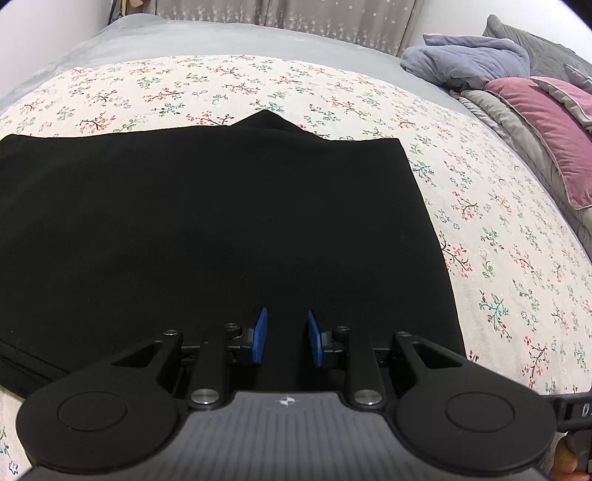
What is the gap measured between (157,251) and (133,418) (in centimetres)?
10.5

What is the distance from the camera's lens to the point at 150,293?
124 mm

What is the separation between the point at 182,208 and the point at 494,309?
0.834 feet

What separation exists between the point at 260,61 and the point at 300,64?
0.080 meters

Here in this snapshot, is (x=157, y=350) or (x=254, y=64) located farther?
(x=254, y=64)

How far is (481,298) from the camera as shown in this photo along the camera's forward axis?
187 millimetres

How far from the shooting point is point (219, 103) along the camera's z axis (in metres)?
0.285

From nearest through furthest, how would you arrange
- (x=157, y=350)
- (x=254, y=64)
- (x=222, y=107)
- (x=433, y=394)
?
(x=433, y=394), (x=157, y=350), (x=222, y=107), (x=254, y=64)

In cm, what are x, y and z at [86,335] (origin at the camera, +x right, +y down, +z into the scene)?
(-10.1, 4.2, 10.2)

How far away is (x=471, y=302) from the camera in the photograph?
0.183m

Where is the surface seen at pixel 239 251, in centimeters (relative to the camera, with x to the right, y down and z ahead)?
(-2.8, 0.1, 15.0)

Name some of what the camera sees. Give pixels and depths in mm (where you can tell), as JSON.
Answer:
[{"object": "floral bedspread", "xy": [499, 229], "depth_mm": 252}, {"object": "pink pillow", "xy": [547, 133]}, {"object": "curtain", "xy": [296, 18], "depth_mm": 1362}, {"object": "blue-grey blanket", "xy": [470, 62], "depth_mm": 634}]

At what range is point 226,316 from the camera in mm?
128

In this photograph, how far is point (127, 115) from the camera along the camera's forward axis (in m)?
0.237

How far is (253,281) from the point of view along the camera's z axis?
0.143 meters

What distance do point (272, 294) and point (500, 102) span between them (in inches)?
36.11

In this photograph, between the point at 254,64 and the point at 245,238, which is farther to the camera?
the point at 254,64

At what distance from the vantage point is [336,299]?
0.486ft
